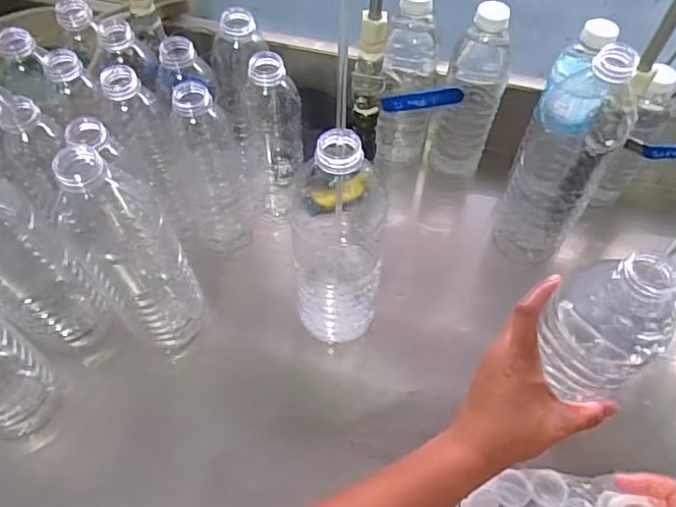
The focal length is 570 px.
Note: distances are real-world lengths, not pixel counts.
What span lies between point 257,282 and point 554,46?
453 mm

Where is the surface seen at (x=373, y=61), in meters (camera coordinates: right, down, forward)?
(0.036, -0.194, 0.574)

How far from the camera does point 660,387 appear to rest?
0.557 m

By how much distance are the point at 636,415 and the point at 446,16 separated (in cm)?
49.3

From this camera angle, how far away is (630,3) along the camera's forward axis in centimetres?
61.9

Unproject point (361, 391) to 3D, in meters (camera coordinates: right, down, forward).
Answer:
(0.024, 0.136, 0.556)

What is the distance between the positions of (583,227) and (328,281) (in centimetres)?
35.4

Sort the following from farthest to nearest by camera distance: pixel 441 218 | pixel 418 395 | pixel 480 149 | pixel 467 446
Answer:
pixel 441 218 > pixel 480 149 > pixel 418 395 > pixel 467 446

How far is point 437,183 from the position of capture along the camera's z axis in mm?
731

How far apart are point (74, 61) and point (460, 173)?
439mm

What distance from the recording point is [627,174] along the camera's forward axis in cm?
66.3

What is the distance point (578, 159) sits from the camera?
23.17 inches

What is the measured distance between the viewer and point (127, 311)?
1.782ft

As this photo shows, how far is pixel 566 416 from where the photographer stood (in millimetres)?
408

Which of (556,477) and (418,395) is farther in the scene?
(418,395)

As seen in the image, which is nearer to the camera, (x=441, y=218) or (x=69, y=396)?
(x=69, y=396)

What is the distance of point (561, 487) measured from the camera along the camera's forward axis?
0.493 meters

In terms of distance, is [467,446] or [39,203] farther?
[39,203]

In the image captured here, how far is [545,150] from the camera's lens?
597 millimetres

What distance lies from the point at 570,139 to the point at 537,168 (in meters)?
0.043

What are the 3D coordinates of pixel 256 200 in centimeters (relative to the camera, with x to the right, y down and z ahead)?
(-9.3, -6.1, 64.2)

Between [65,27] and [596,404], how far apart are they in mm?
576

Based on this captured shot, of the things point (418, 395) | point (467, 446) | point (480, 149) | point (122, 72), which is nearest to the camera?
point (467, 446)
